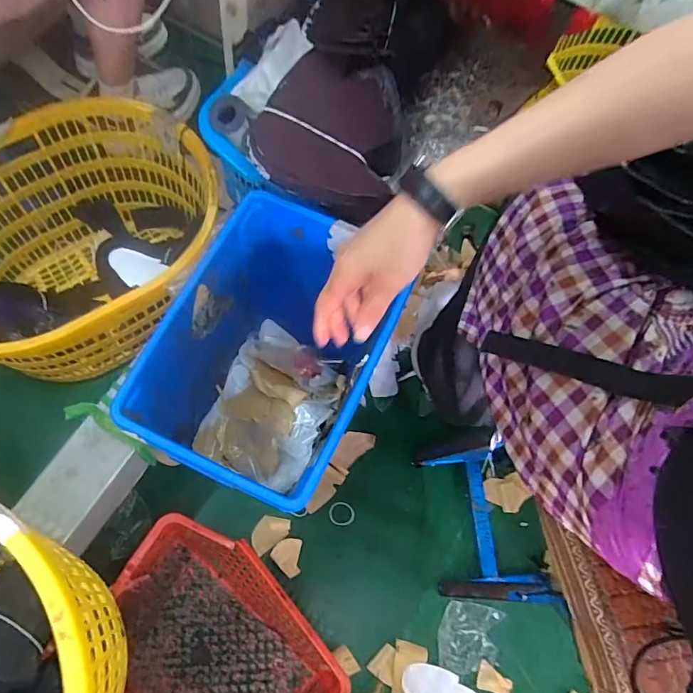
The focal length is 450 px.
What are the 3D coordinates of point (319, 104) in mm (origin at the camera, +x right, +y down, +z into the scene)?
(-44, -306, 646)

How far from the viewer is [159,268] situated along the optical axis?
0.962 m

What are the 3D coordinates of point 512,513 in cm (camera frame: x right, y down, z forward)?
(34.1, 36.2, 96.6)

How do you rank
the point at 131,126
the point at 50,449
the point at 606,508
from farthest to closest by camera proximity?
the point at 131,126 > the point at 50,449 > the point at 606,508

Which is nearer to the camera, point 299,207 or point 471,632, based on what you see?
point 299,207

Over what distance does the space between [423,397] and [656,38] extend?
31.62 inches

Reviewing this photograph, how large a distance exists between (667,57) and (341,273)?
21.4cm

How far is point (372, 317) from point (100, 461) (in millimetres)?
562

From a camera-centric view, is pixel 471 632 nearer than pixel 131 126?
Yes

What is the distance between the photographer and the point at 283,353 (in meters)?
0.967

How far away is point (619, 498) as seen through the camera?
0.388 metres

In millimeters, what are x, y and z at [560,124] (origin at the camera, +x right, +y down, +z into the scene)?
(123, -127, 317)

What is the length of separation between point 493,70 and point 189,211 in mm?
667

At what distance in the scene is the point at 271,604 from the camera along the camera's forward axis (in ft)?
2.517

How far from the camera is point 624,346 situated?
1.461 feet

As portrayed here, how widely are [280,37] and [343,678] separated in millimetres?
1049

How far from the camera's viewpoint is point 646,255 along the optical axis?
1.627 ft

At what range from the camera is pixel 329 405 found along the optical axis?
2.837ft

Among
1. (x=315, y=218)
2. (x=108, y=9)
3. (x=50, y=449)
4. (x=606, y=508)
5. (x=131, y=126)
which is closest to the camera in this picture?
(x=606, y=508)

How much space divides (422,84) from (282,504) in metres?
0.597

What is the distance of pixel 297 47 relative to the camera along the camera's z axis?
0.753 meters

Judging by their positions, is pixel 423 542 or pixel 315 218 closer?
pixel 315 218

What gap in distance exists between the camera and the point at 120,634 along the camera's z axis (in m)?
0.514
